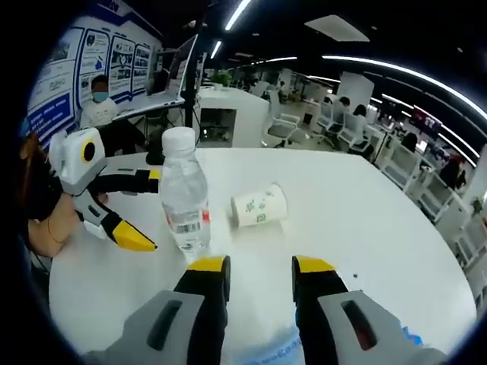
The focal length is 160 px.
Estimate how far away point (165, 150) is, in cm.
13.7
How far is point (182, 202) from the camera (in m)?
0.158
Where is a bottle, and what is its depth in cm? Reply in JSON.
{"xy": [183, 188], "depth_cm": 15.3}
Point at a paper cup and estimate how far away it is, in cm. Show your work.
Location: (254, 208)
Edge pixels: (254, 192), (264, 222)
Size in the image = sqrt((264 - 254)^2 + (222 - 192)^2) = 32 px
Real size ≈ 5.5 cm
Depth = focal length * real size / size in the image = 160 * 5.5 / 32 = 27.5 cm
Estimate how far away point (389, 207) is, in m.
0.415
